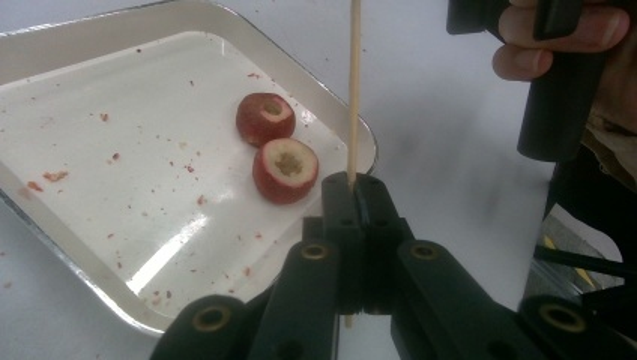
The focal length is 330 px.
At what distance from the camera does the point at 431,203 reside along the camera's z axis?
0.682 ft

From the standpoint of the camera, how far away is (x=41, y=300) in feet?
0.353

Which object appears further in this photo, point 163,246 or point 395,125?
point 395,125

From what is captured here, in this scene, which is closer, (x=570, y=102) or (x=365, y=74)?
(x=570, y=102)

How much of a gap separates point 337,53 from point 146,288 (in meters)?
0.210

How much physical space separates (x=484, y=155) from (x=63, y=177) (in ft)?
0.887

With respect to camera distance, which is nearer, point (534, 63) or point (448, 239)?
point (534, 63)

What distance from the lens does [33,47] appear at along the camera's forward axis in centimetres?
14.1

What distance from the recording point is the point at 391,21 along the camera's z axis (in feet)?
1.057

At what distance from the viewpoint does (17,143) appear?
0.128 meters

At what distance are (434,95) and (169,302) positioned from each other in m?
0.253

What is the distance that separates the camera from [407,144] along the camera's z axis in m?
0.230

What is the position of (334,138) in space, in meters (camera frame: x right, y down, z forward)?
(0.009, -0.025, 0.199)

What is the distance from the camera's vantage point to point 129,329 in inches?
4.44

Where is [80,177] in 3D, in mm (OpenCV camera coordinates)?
(-96, -1, 130)

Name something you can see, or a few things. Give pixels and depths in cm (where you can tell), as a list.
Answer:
- metal tray (289, 68): 19.9 cm
- upright wooden skewer (355, 83)

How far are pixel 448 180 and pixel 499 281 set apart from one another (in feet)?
0.232

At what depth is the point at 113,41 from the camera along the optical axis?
16.6cm
